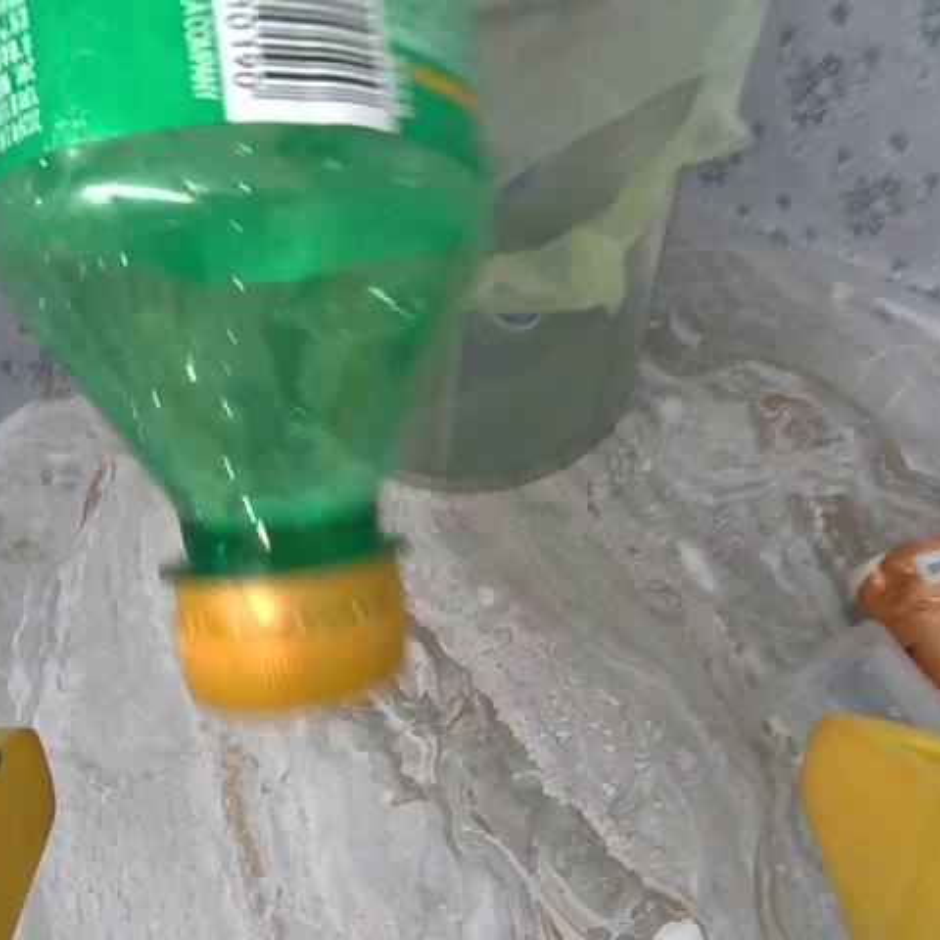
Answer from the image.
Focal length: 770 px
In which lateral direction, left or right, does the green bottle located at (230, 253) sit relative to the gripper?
Left.
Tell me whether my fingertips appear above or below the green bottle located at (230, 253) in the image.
Below.
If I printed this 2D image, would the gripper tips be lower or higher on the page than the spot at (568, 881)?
Higher.
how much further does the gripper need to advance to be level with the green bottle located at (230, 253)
9 mm.
